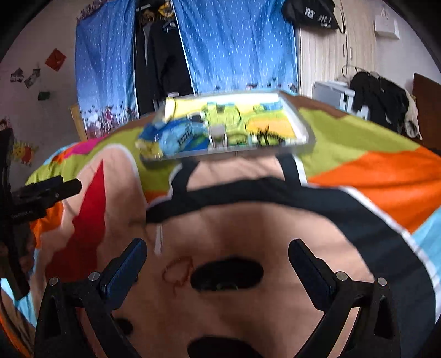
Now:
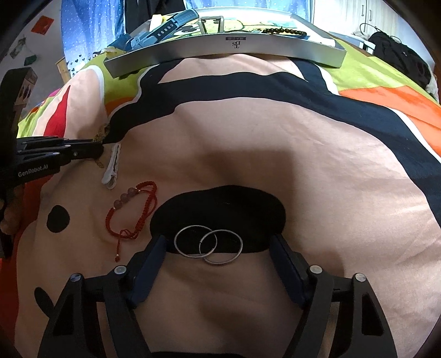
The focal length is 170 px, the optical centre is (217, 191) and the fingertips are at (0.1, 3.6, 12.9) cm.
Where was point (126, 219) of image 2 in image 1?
[176, 275]
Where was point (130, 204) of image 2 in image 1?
[176, 266]
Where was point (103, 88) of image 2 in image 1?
[138, 176]
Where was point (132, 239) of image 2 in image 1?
[182, 286]
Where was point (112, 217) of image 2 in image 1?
[165, 274]
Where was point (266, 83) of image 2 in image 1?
[256, 187]
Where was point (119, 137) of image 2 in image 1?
[159, 220]
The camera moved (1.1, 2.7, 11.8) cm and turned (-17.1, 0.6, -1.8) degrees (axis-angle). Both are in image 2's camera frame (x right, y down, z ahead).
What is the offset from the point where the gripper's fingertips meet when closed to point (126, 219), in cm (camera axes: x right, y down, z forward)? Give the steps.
Match in image 1: (176, 275)
Lens distortion: significant, but it mostly cancels in the depth
With the camera's turn undone = (176, 275) rotated by (17.1, -0.6, 1.8) degrees = (176, 217)
Shift in x = 176 - 126 = 50 px
Pixels from centre = 176 - 217 = -41 px
Depth = (focal length · move right - pixels from centre · move ahead) / shift = (170 · 1.1 - (-41) · 11.8) / 50 = (187 - (-483.8)) / 50 = 670.8 / 50 = 13.4 cm
Right of the camera ≈ -8.1 cm
Down from the camera ≈ 2.5 cm
Offset = (right, down, depth) - fingertips = (-8.1, 2.5, 13.4) - (0.1, 3.6, 12.9) = (-8.2, -1.1, 0.5) cm
Between the fingers? no
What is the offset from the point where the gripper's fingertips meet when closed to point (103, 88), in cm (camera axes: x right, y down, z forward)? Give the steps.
Match in image 1: (138, 176)
Lens distortion: too large to triangulate
Depth ≈ 17.8 cm
Right of the camera ≈ -17.4 cm
Down from the camera ≈ -15.7 cm
Offset = (right, down, depth) - fingertips = (-17.4, -15.7, 17.8) - (0.1, 3.6, 12.9) = (-17.5, -19.3, 4.9) cm
Between the fingers? no
